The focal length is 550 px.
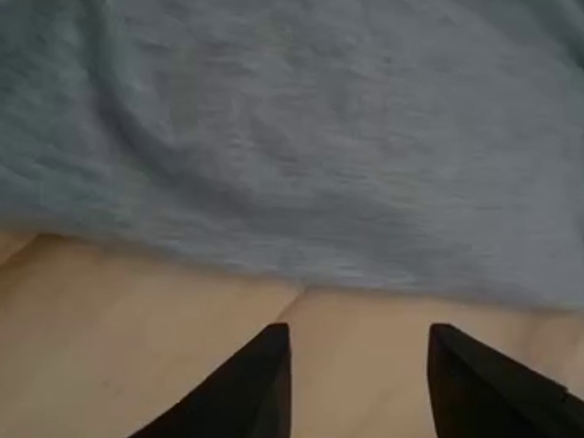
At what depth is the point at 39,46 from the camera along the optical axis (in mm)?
163

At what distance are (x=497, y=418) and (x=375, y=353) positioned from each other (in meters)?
0.179

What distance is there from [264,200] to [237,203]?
0.012 meters

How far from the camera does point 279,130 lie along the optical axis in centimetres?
21.1

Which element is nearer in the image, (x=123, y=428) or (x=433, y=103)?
(x=123, y=428)

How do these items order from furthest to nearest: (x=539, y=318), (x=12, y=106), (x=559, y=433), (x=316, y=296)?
(x=539, y=318), (x=316, y=296), (x=12, y=106), (x=559, y=433)

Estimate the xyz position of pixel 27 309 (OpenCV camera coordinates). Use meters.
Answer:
(-0.079, 0.027, 0.164)

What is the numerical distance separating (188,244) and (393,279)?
0.335 feet

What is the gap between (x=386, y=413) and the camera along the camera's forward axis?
0.252 metres

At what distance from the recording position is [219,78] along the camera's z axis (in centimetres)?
19.5

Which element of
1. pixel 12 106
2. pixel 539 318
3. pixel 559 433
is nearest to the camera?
pixel 559 433

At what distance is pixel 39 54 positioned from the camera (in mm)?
163

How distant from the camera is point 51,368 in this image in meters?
0.169

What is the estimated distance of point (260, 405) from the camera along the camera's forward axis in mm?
71

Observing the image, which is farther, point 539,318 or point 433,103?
point 539,318

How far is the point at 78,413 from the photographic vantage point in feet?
0.569

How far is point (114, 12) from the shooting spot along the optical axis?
0.574 ft

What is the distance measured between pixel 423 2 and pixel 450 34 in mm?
22

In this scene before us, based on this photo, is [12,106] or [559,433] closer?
[559,433]

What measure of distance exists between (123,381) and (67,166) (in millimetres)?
72

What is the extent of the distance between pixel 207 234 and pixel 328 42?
0.301 feet

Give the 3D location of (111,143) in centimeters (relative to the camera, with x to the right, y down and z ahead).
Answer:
(-5.7, -2.4, 17.5)

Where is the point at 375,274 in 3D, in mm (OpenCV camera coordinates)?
(37, 25, 241)
